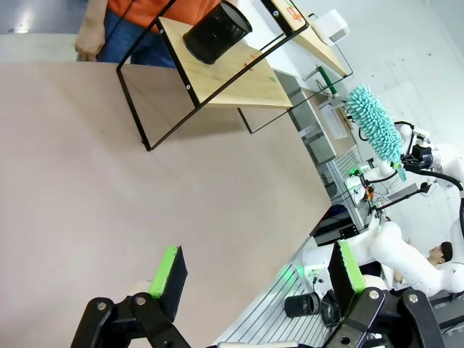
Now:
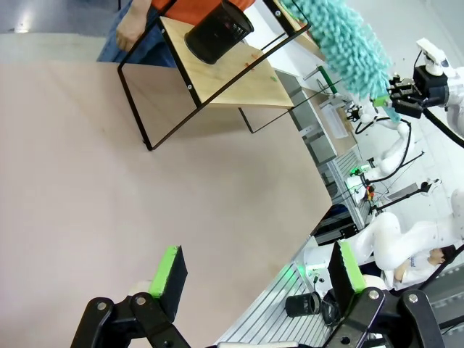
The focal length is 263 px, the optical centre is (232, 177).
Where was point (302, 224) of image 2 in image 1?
[302, 225]
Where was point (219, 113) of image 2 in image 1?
[217, 113]
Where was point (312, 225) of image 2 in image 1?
[311, 225]
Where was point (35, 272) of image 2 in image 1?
[34, 273]
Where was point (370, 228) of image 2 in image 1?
[370, 229]
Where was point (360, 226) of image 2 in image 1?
[360, 227]
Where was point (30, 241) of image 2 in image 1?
[28, 242]
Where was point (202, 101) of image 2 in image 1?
[200, 101]
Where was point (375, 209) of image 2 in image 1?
[374, 210]
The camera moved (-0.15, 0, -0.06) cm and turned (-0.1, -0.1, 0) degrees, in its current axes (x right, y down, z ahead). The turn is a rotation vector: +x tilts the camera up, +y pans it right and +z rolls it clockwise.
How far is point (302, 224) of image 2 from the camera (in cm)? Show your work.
Match in image 1: (302, 225)
Lens distortion: small
Corrected for the turn = (302, 225) rotated by (0.1, 0.1, 0) degrees = (302, 225)
Parallax in y = 225 - 224 = 1 px, too small to triangulate
Depth by eye ≈ 82.1 cm
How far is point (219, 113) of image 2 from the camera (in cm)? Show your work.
Match in image 1: (217, 113)
Lens distortion: small
Corrected for the turn = (217, 113) rotated by (0.1, 0.1, 0) degrees = (217, 113)
Parallax in x = 217 - 219 = -2 px, too small to triangulate
Depth by eye ≈ 71.8 cm
